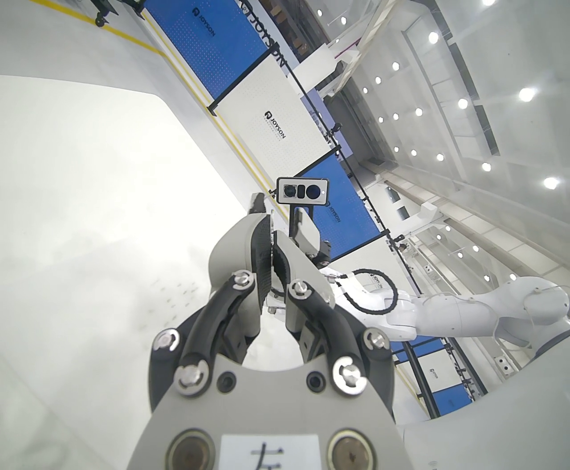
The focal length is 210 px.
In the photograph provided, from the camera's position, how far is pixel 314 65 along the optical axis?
5.200 metres

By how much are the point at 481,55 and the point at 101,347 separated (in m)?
5.764

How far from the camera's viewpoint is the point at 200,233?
415mm

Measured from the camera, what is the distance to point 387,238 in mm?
3121

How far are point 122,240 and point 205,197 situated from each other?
242 mm

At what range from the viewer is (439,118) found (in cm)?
481.1

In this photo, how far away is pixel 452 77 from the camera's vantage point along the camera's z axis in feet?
13.010

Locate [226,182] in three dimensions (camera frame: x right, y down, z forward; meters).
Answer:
(-0.536, -0.550, 2.224)

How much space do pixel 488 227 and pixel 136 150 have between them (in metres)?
6.531

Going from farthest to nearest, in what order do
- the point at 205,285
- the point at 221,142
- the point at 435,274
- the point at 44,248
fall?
the point at 435,274 → the point at 221,142 → the point at 205,285 → the point at 44,248

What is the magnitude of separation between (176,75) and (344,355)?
323.1 centimetres

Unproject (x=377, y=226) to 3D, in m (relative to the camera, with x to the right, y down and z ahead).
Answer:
(1.411, -0.120, 2.997)

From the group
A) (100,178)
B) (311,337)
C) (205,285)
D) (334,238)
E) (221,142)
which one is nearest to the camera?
(311,337)

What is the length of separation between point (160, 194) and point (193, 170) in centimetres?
15.2

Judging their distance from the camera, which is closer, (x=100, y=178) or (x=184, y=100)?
(x=100, y=178)

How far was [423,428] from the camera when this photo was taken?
0.351 m

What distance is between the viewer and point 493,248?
431.6 centimetres

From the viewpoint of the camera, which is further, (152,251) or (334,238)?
(334,238)

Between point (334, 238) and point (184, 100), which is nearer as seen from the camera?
point (184, 100)

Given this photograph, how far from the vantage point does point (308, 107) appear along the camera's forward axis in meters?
2.712

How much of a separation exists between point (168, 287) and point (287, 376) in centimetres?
28.5

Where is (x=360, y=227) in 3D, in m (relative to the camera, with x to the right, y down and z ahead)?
(1.201, -0.104, 3.080)

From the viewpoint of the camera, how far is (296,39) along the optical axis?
521.5 cm
